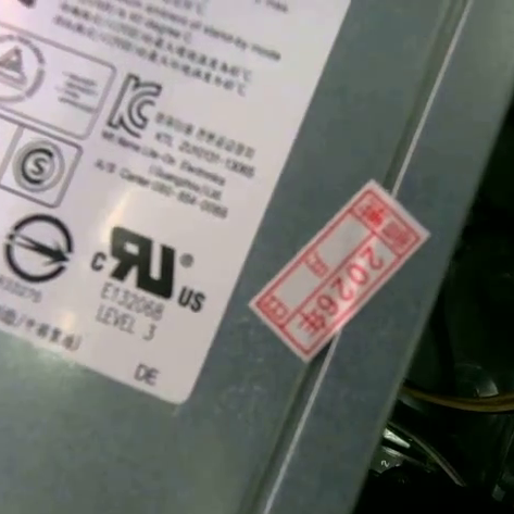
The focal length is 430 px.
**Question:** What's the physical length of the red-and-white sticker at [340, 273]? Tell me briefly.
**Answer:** 0.6 inches or so.

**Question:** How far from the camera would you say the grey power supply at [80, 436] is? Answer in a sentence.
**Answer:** That's 1.4 inches.

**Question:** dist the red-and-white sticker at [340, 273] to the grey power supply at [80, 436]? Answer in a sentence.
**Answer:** The distance is about 1.0 inches.

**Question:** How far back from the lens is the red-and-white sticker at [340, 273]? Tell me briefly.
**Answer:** 1.4 inches, roughly.

